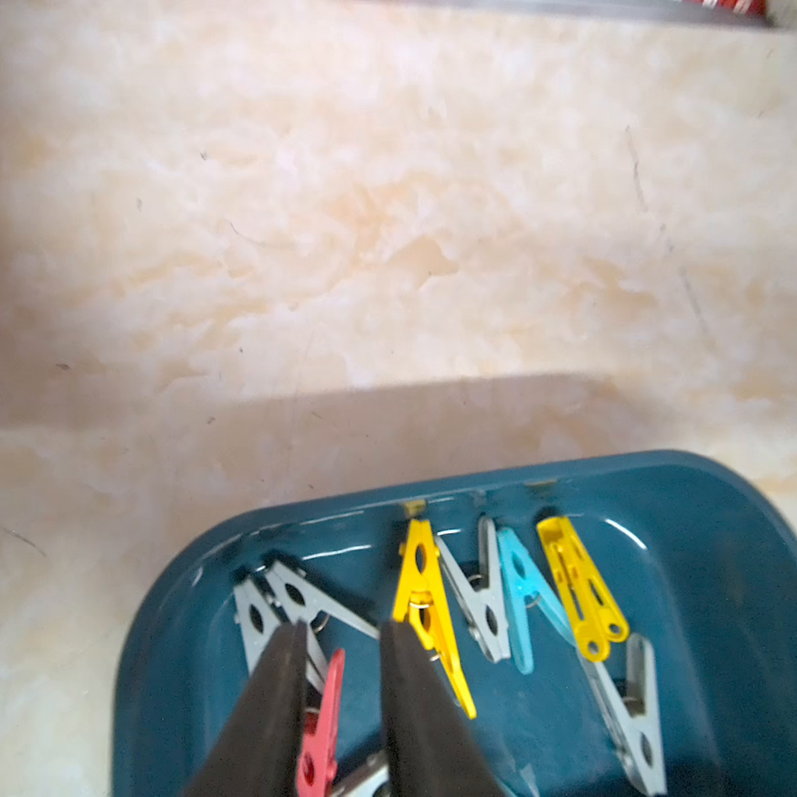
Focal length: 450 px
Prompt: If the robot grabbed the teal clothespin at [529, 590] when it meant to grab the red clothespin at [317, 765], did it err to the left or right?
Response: Right.

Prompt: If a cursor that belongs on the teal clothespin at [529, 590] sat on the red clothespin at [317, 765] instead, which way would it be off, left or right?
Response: Left.

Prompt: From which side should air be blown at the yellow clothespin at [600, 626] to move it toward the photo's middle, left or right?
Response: Right.

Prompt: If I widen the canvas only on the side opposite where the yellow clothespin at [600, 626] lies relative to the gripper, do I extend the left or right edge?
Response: Left.

